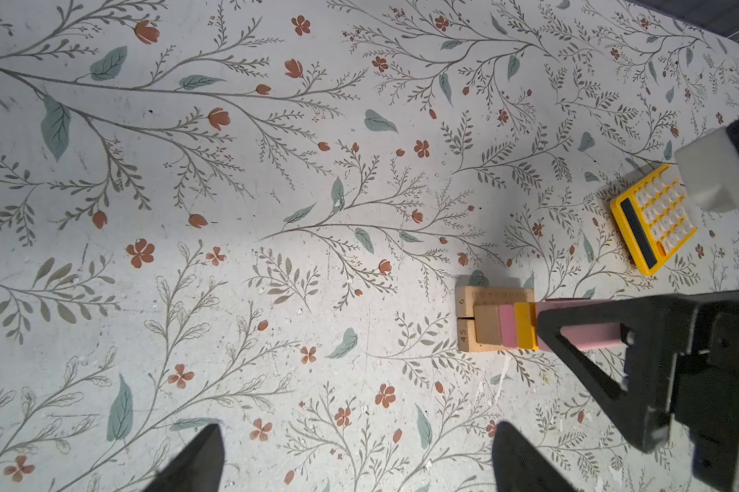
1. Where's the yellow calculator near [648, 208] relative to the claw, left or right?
right
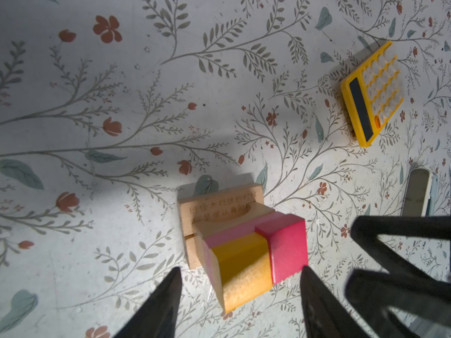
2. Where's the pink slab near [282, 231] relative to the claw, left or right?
right
